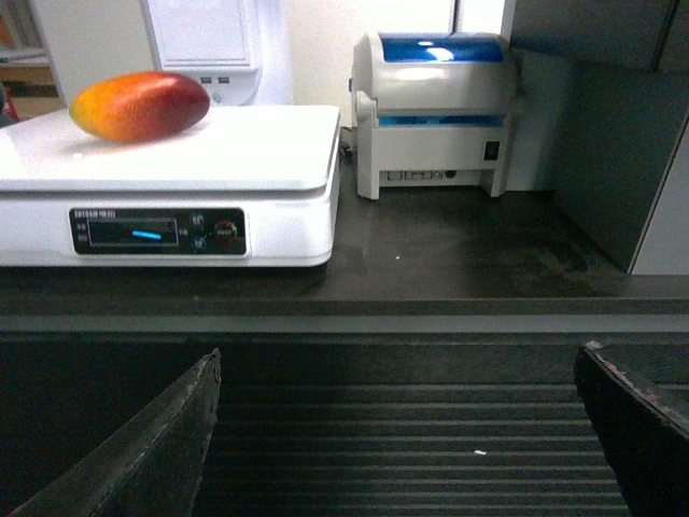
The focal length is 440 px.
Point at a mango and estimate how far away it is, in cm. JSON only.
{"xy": [141, 106], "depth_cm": 37.2}
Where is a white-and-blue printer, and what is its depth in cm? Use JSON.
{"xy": [433, 113], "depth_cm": 45.9}
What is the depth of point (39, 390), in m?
0.370
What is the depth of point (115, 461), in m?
0.069
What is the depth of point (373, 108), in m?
0.452
